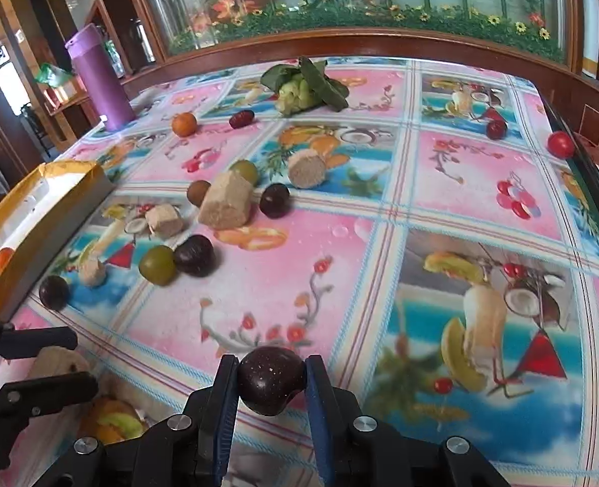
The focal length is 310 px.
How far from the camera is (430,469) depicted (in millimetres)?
59

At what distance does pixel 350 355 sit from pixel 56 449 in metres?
0.18

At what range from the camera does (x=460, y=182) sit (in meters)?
0.22

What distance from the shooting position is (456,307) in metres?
0.15

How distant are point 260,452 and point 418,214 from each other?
17.1 cm

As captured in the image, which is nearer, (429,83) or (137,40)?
(429,83)

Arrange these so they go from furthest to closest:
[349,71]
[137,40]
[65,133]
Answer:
[65,133] → [137,40] → [349,71]

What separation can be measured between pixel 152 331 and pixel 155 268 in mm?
40

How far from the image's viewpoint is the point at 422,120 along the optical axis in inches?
11.81

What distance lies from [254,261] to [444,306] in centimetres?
11.5

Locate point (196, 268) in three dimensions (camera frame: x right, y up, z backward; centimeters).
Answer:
(-6.2, -1.4, -18.0)

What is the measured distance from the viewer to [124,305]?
182mm

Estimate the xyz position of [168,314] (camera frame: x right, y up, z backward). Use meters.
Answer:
(-0.079, -0.042, -0.171)

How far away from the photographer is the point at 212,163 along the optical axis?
28.8 centimetres

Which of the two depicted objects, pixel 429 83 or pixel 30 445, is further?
pixel 429 83

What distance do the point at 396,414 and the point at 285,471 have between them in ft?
0.18

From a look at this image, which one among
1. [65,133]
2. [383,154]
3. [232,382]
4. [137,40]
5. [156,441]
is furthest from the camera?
[65,133]

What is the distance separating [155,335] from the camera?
6.38 inches

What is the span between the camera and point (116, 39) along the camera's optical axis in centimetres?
117.2

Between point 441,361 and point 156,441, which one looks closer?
point 156,441

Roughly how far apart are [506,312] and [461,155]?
6.34 inches

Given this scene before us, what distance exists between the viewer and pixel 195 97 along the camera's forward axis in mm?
477

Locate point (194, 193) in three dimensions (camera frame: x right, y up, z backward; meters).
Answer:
(-0.079, 0.040, -0.225)
